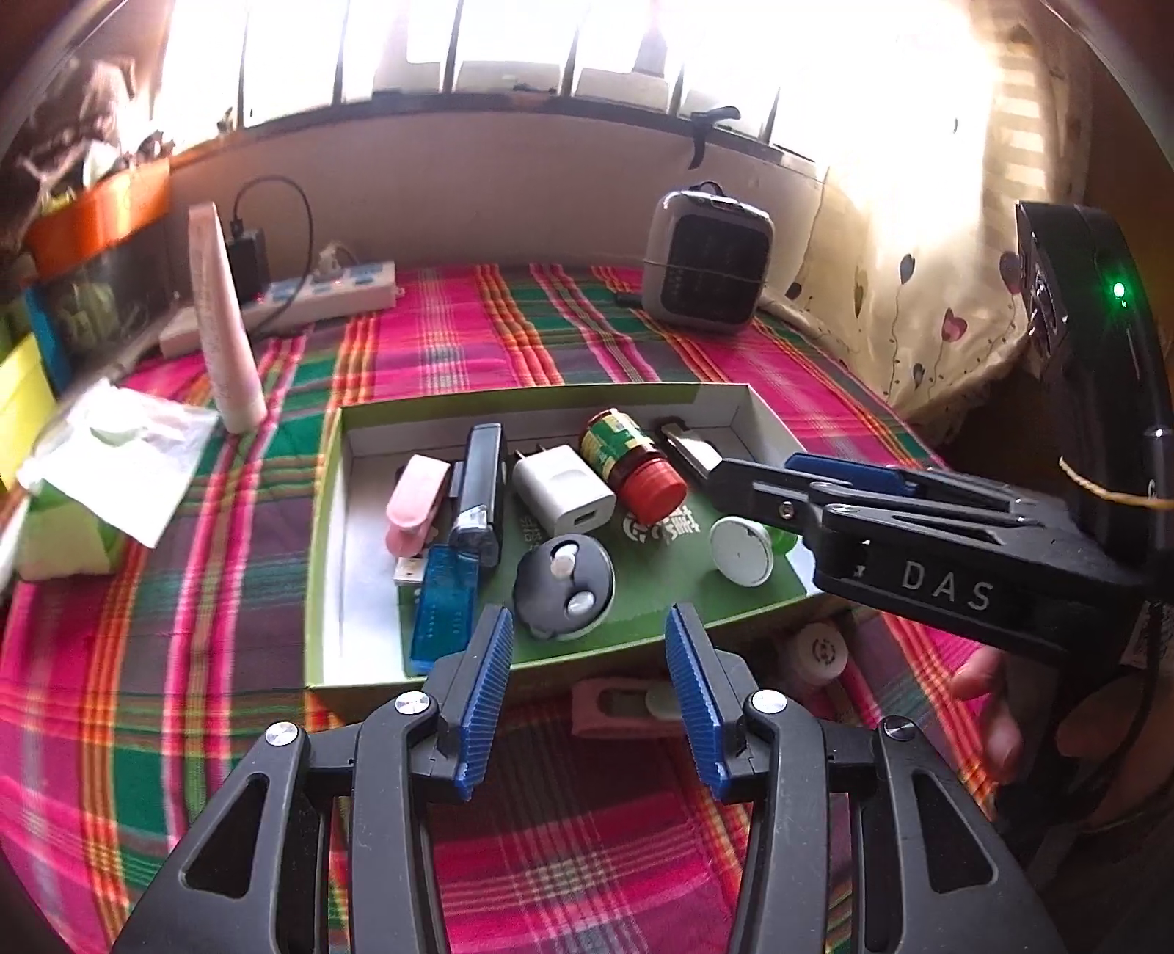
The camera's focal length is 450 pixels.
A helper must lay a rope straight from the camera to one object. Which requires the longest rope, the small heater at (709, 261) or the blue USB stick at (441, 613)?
The small heater
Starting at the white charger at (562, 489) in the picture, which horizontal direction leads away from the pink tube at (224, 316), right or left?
Right
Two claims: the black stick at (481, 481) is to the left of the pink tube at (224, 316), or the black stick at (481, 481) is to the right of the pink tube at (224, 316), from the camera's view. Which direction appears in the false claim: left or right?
Left
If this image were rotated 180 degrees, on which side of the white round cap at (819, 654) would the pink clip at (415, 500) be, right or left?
Right
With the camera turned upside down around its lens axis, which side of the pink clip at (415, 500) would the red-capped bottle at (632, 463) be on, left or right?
Left
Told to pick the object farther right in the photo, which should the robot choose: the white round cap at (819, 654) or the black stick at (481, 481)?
The white round cap
